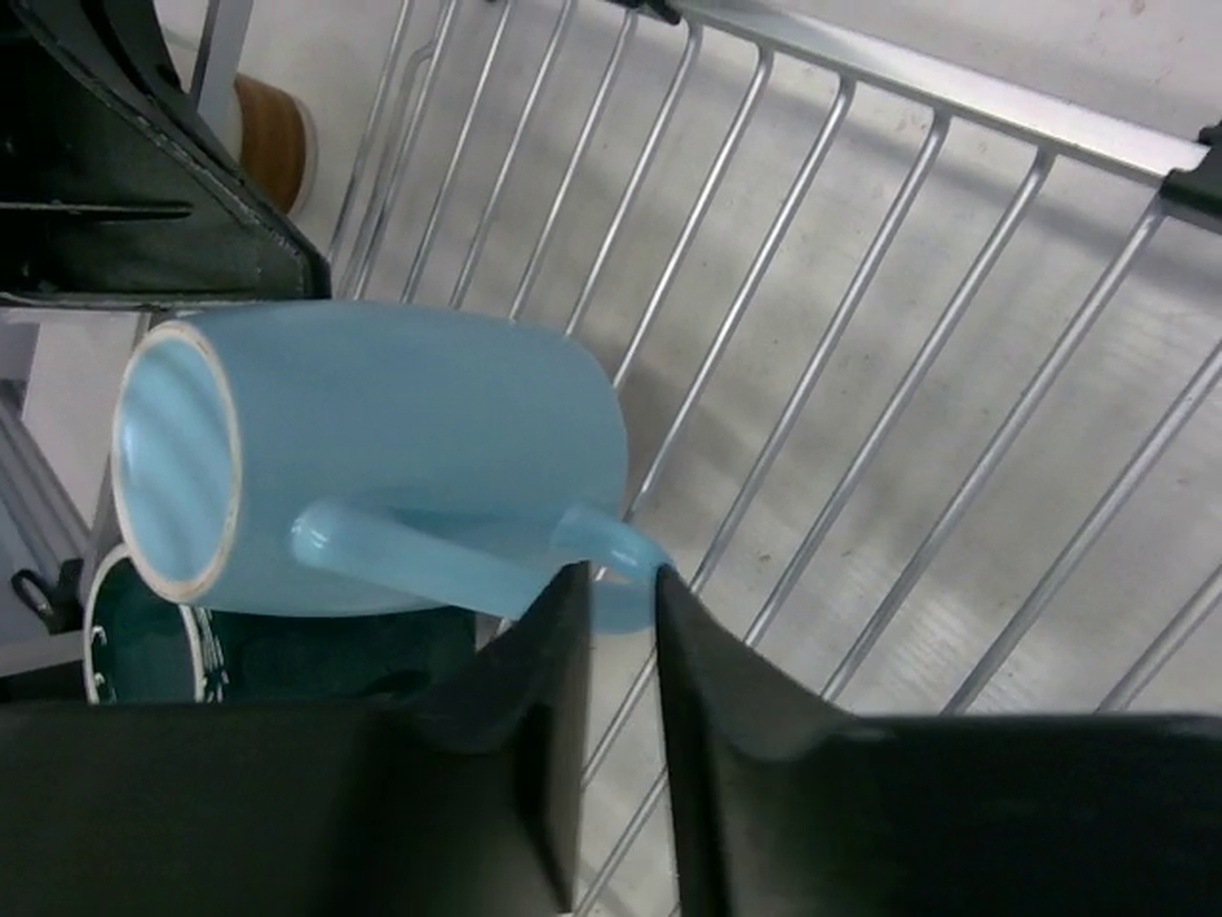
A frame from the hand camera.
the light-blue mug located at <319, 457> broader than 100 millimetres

No.

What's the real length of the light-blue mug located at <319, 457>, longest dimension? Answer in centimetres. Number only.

12.0

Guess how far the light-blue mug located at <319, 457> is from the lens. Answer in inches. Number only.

5.6

